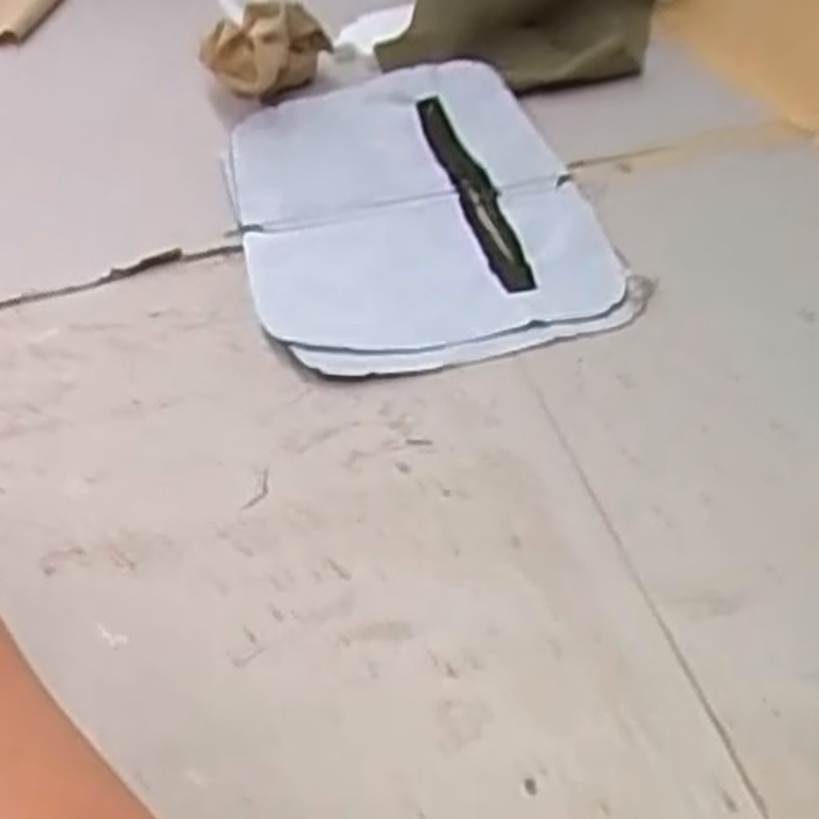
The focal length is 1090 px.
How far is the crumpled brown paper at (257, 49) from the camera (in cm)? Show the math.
Endpoints: (222, 85), (303, 4)
True size ≈ 5.8 cm
Size in pixels = √((303 - 222)² + (85 - 4)²) = 115 px
Distance = focal length · true size / size in pixels = 1090 · 5.8 / 115 = 55.0 cm
